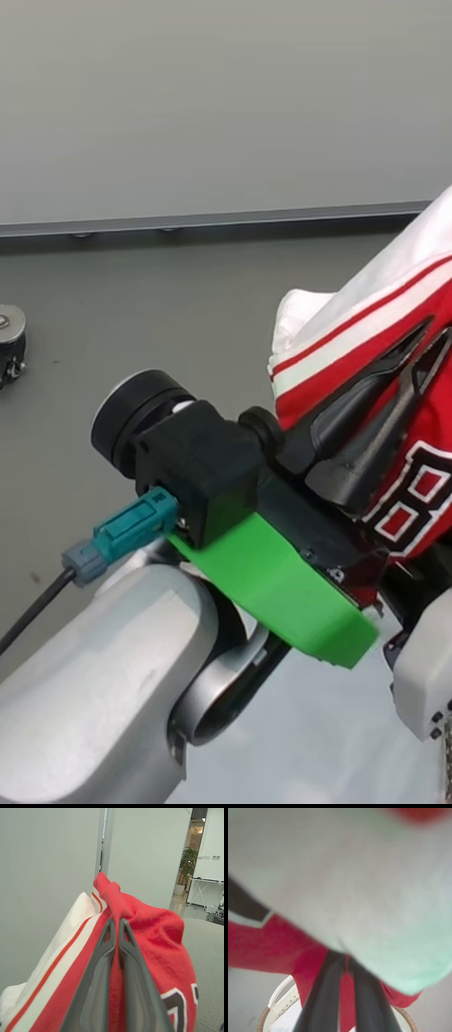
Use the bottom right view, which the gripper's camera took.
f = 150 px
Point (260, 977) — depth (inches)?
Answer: 21.4 inches.
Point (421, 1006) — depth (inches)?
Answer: 17.2 inches.
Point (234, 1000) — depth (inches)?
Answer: 19.2 inches.
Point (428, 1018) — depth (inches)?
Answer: 16.4 inches.
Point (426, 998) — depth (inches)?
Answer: 17.8 inches.
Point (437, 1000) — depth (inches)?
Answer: 17.6 inches.
